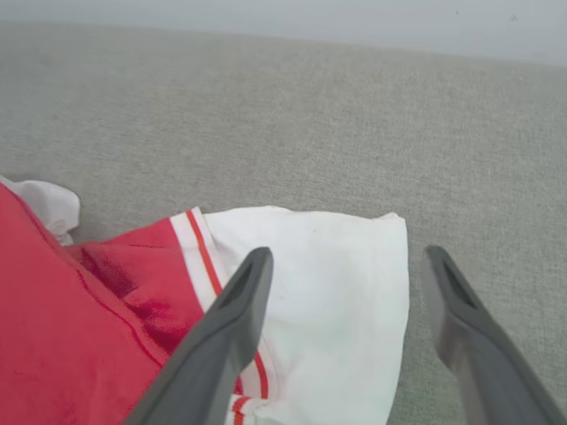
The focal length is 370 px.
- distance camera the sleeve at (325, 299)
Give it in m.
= 0.195
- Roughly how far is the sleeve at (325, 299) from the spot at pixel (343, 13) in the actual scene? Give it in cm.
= 38.5
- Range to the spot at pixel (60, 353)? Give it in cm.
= 17.8
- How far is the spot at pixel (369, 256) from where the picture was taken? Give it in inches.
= 7.7
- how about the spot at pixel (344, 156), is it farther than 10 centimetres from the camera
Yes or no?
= Yes.
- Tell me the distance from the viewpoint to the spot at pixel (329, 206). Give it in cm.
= 23.6
